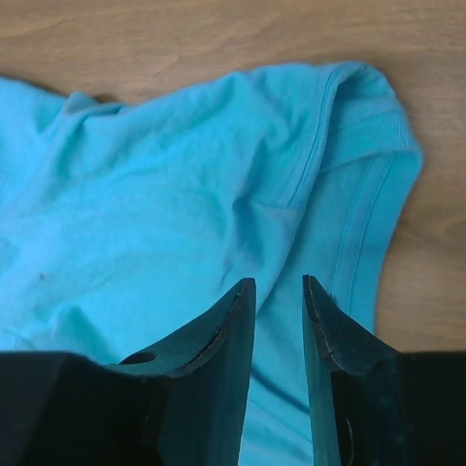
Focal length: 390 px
Is the gripper going to be short of the cloth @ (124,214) even after moving 4 centimetres in the direction it points? Return a boolean. -> true
The cloth - right of the hand or not? Return a boolean. -> false
